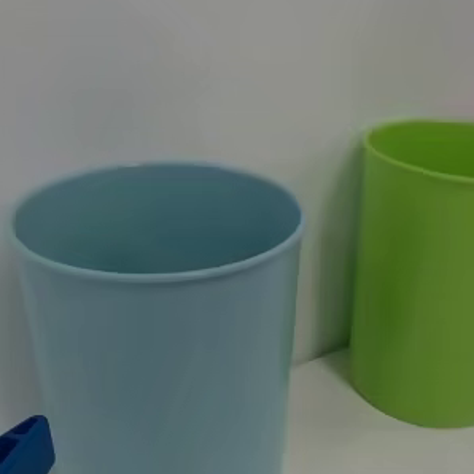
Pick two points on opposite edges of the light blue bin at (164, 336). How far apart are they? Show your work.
Actual size: about 14.0 cm
Edge pixels: (40, 374), (288, 374)
Size in the image = 288 - 40 = 248 px
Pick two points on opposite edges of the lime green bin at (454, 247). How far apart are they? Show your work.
Actual size: about 26.5 cm
Edge pixels: (451, 425), (472, 122)
Size in the image = sqrt((472 - 451)^2 + (425 - 122)^2) = 304 px
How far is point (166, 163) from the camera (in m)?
0.42
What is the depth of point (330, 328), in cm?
60.3
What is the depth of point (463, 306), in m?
0.47
